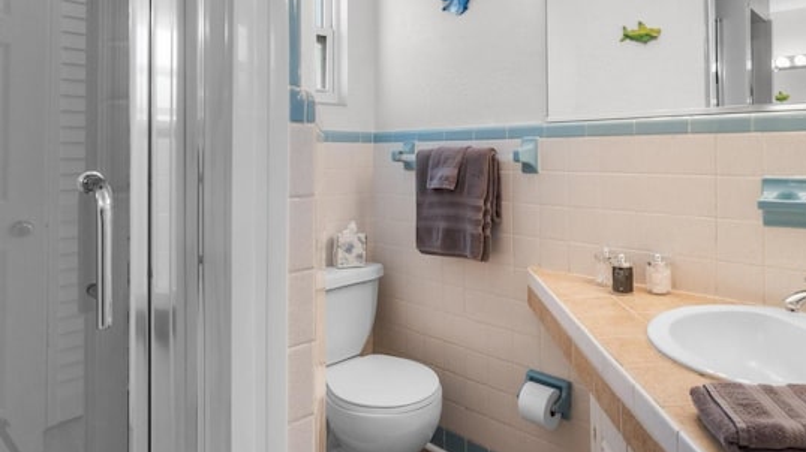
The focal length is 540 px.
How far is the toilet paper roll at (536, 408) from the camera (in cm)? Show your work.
Edge pixels: (541, 384), (541, 426)
Actual size ≈ 13.4 cm
Apparent size = 426 − 384 = 42 px
Depth = focal length × actual size ÷ apparent size = 540 × 13.4 ÷ 42 = 172.3 cm
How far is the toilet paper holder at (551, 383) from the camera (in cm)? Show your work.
Edge pixels: (528, 370), (569, 419)
Actual size ≈ 20.6 cm
Apparent size = √((569 − 528)² + (419 − 370)²) = 64 px
Depth = focal length × actual size ÷ apparent size = 540 × 20.6 ÷ 64 = 173.8 cm
